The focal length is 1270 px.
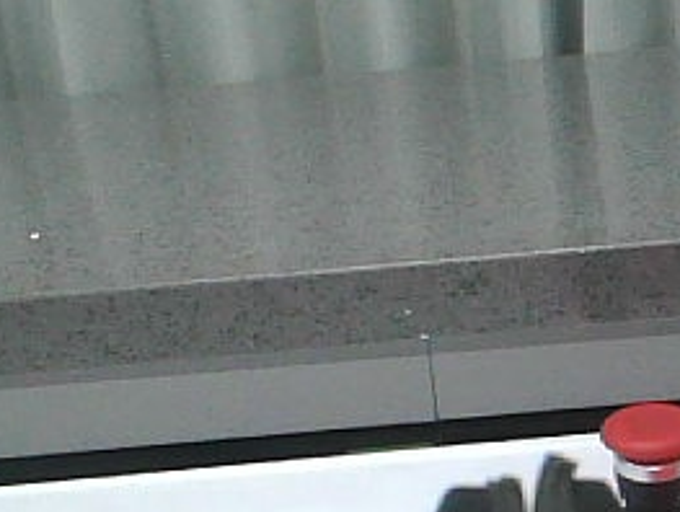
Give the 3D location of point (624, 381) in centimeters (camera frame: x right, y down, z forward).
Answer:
(14.1, 6.3, 62.1)

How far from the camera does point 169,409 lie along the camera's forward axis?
0.649 meters

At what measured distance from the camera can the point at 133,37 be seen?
3.987 ft

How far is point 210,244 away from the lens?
0.684 m

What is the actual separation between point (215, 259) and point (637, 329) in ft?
0.703

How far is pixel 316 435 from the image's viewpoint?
65.1 centimetres

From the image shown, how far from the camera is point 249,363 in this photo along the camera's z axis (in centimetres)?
63.6

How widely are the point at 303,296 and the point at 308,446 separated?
0.271 feet

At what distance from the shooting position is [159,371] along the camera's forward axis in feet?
2.104

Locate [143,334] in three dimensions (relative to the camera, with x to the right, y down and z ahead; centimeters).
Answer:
(-9.3, 3.8, 63.5)

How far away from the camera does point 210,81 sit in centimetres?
119.7

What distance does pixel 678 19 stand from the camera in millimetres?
1150

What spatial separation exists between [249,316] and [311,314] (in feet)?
0.097

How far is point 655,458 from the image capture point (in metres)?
0.448

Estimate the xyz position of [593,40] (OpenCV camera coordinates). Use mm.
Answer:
(229, -196, 1140)

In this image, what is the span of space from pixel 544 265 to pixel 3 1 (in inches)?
30.26
